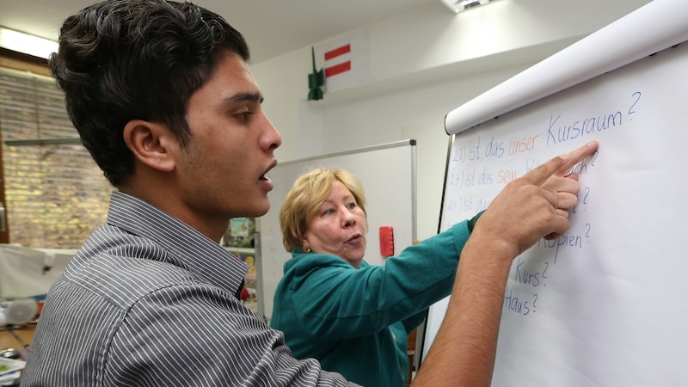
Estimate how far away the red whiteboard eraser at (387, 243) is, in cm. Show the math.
Opposite edges: (386, 225), (387, 257)
Actual size: about 20.0 cm
Size in the image = sqrt((387 - 386)^2 + (257 - 225)^2) = 32 px
Focal length: about 390 px
Depth = focal length * actual size / size in the image = 390 * 20.0 / 32 = 243.8 cm
